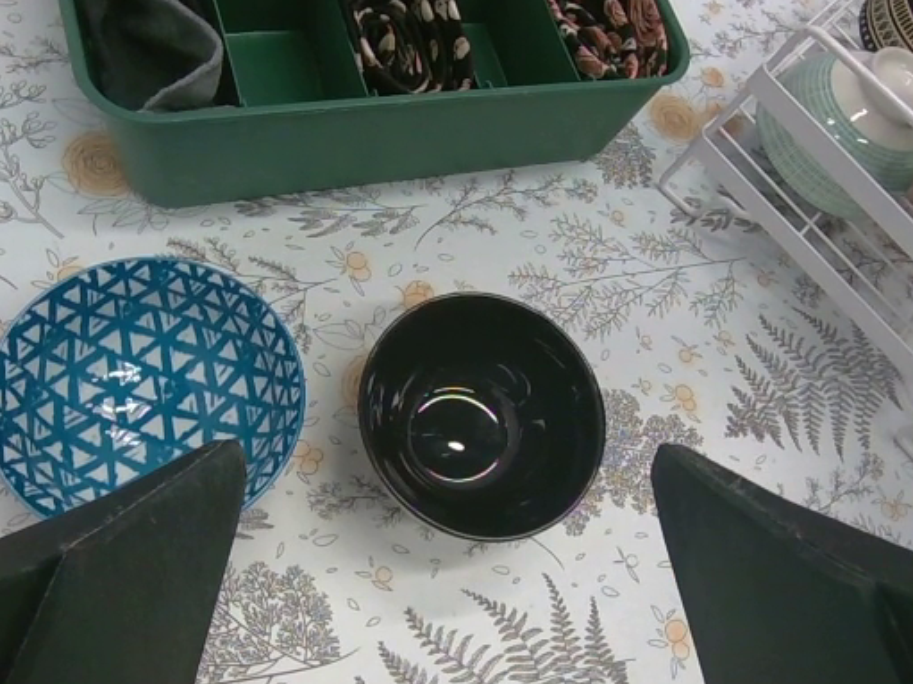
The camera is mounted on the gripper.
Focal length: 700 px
Input: need width of the black bowl near 481,402
Output: 11.0 cm
